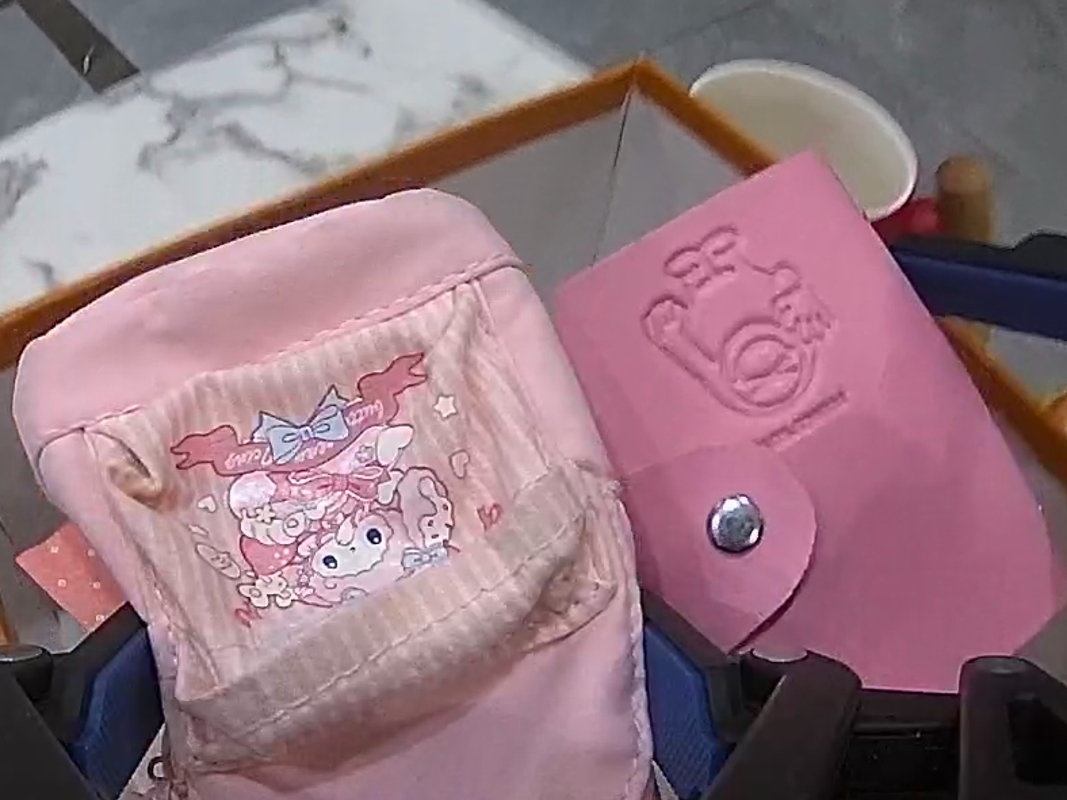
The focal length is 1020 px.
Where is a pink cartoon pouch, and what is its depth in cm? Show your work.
Position in the image: (324, 443)
Endpoints: (160, 680), (612, 487)
Size in pixels = √((612 − 160)² + (680 − 487)²) = 491 px
True size ≈ 6.3 cm
Distance from the camera = focal length × true size ÷ size in pixels = 1020 × 6.3 ÷ 491 = 13.1 cm
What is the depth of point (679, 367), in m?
0.177
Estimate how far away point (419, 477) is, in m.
0.132
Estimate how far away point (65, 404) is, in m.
0.133
